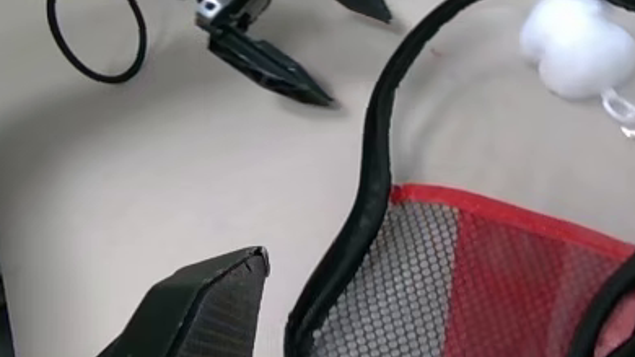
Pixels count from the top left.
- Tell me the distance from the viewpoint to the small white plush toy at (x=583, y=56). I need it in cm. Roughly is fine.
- It's 35 cm away.
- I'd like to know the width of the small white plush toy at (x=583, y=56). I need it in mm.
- Maybe 64 mm.
